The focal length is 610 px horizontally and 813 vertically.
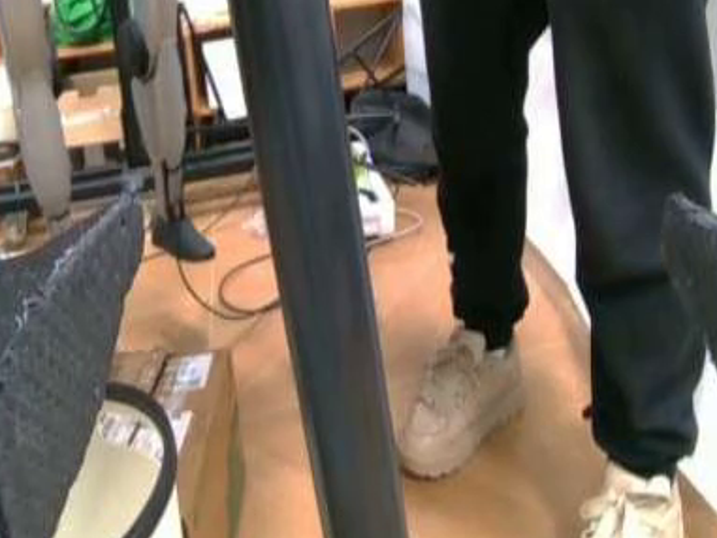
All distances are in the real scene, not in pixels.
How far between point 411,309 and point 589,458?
0.529 metres

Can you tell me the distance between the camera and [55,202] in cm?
152.2

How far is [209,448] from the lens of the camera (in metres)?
0.875

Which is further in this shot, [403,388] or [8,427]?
[403,388]

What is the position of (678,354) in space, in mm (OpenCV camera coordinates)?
(365, 72, 716)

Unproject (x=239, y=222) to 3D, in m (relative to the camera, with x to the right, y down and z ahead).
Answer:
(-0.377, -0.110, 1.911)

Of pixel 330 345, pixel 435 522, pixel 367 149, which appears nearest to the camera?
pixel 330 345

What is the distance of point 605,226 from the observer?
0.689 metres

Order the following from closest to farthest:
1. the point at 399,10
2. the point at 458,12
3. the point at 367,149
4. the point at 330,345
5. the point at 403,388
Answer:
1. the point at 330,345
2. the point at 458,12
3. the point at 403,388
4. the point at 367,149
5. the point at 399,10

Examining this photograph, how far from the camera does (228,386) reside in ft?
3.312

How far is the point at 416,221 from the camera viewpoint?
1.837 metres

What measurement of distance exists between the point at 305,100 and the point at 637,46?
0.469 m

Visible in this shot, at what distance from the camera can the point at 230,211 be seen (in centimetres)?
198.0

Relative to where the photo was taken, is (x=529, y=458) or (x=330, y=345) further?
(x=529, y=458)

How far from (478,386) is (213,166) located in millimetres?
1183

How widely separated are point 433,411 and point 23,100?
1.079 metres

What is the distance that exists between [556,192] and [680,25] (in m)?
0.809

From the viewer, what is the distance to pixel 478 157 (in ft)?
3.116

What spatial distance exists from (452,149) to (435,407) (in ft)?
1.067

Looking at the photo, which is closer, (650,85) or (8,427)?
(8,427)

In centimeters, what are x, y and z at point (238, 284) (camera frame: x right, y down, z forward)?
(-32.5, 3.0, 163.0)

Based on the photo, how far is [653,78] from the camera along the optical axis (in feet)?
2.048

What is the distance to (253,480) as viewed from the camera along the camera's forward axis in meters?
1.095
